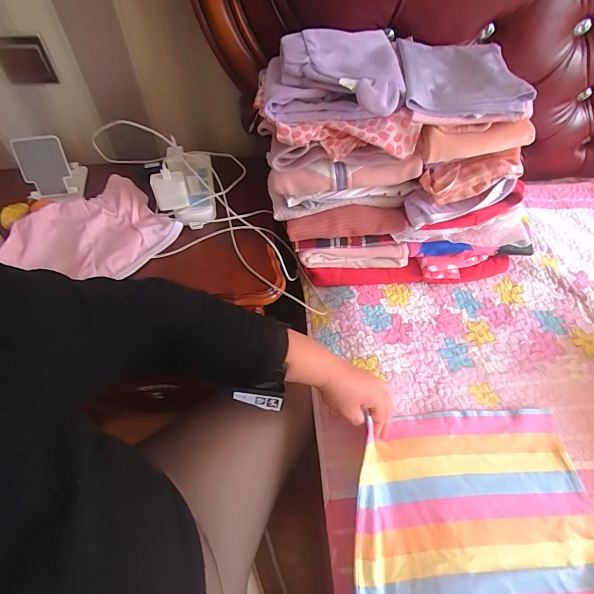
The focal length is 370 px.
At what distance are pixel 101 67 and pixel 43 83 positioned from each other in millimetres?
135

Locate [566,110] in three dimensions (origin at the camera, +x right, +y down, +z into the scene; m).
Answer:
(0.533, -0.369, 0.727)

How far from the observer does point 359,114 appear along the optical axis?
0.497 m

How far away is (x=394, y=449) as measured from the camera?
20.26 inches

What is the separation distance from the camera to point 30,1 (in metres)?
0.568

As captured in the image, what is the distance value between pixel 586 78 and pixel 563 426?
62.4cm

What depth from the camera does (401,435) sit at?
0.524 m

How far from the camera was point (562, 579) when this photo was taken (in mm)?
427

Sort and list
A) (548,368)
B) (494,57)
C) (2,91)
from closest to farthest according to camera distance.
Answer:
(494,57) → (548,368) → (2,91)

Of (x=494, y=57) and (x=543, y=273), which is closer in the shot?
(x=494, y=57)

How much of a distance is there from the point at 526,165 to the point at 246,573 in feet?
3.142

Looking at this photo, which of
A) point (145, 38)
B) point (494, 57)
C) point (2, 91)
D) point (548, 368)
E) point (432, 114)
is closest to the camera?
point (432, 114)

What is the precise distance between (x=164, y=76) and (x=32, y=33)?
1.224 feet

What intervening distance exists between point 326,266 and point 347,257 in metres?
0.040

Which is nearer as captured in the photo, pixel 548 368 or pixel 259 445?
pixel 259 445

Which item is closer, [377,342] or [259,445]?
[259,445]

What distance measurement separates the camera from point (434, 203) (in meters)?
0.572

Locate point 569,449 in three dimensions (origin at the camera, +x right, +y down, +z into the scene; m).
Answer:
(0.385, 0.216, 0.520)

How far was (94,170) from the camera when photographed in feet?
2.353

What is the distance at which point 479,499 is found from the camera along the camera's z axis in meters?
0.475

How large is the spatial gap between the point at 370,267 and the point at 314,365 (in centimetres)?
28.4

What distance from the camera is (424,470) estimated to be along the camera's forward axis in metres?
0.499

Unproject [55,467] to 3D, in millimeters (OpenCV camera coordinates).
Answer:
(-133, 94, 202)
